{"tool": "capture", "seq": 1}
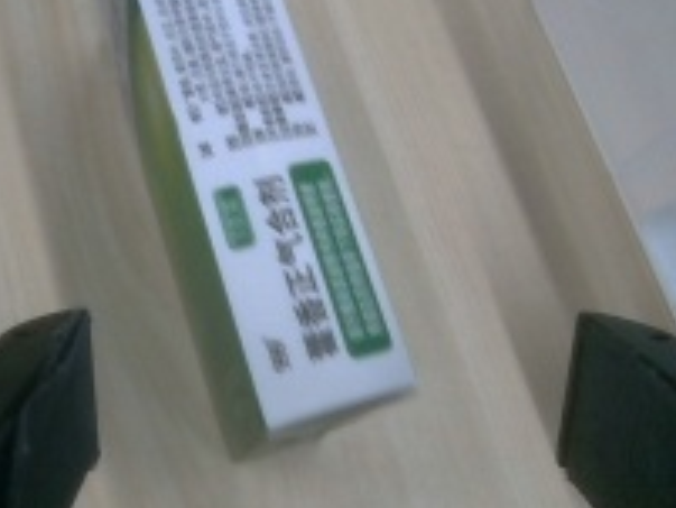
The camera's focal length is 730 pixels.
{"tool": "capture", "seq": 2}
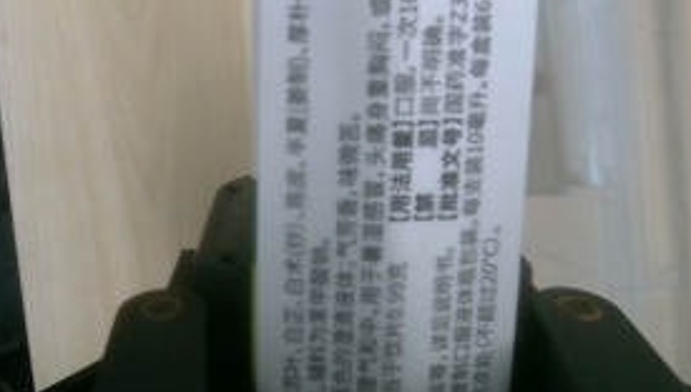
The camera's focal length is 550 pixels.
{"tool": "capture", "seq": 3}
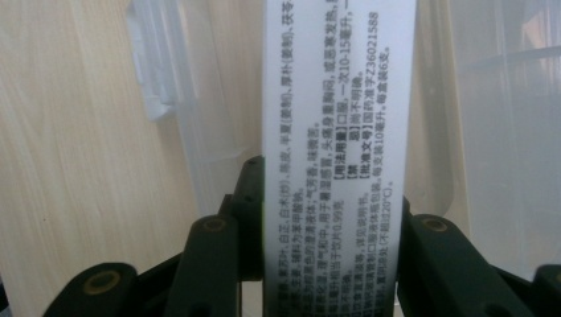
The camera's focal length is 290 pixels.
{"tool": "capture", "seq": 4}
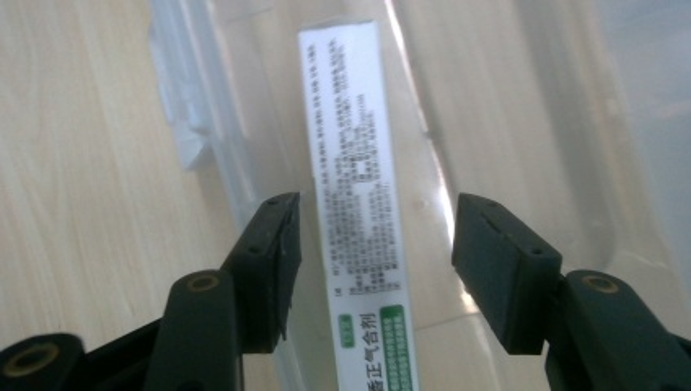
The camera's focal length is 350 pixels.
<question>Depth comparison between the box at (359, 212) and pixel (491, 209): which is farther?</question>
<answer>The box at (359, 212).</answer>
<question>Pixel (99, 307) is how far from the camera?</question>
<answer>22.7 centimeters.</answer>
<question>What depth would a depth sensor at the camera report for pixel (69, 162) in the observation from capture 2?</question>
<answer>23.3 centimeters.</answer>
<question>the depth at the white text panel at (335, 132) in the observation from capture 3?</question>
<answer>6.2 centimeters.</answer>
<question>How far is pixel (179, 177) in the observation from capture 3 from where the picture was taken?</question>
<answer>24.3 centimeters.</answer>
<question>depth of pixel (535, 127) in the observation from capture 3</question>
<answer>24.6 centimeters.</answer>
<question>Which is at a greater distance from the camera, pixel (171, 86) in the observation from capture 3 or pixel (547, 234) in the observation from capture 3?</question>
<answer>Pixel (547, 234) in the observation from capture 3.</answer>
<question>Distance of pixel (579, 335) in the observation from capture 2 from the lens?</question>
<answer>7.2 centimeters.</answer>
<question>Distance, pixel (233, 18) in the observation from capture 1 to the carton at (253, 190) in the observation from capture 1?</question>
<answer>3.4 centimeters.</answer>
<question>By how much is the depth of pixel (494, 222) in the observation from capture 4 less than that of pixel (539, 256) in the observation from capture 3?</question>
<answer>18.6 centimeters.</answer>
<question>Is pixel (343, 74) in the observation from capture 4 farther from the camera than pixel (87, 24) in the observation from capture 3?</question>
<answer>No.</answer>
